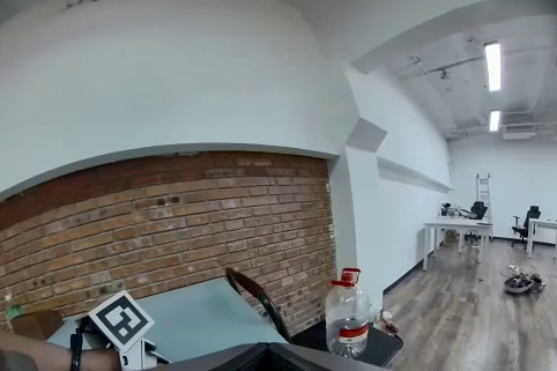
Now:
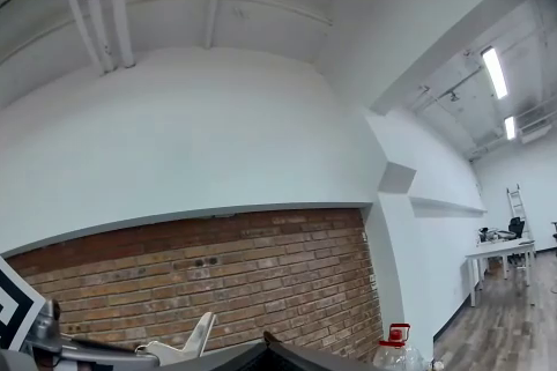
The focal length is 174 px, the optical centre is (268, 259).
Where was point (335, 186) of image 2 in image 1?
[304, 134]
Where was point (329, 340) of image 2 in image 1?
[288, 281]
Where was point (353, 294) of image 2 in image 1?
[311, 240]
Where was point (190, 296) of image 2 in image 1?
[152, 236]
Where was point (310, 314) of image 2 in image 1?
[270, 256]
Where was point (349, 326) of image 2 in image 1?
[306, 269]
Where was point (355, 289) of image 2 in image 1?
[314, 236]
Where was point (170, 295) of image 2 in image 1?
[132, 235]
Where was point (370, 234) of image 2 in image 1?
[333, 185]
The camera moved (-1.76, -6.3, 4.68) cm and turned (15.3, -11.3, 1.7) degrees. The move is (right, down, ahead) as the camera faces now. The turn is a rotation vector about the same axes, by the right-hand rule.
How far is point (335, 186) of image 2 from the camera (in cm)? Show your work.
Same point in image 1: (304, 134)
Lens distortion: too large to triangulate
Estimated depth ≈ 96.8 cm
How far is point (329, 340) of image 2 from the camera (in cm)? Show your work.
Same point in image 1: (288, 281)
Lens distortion: too large to triangulate
Estimated depth ≈ 96.5 cm
